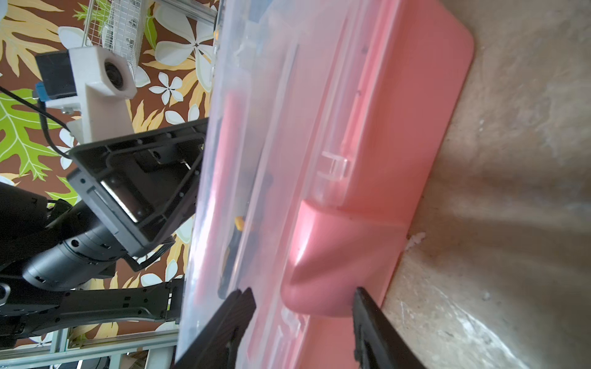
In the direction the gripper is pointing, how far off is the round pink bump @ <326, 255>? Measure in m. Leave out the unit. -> 0.01
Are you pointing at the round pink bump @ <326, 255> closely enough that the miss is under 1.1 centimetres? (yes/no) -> No.
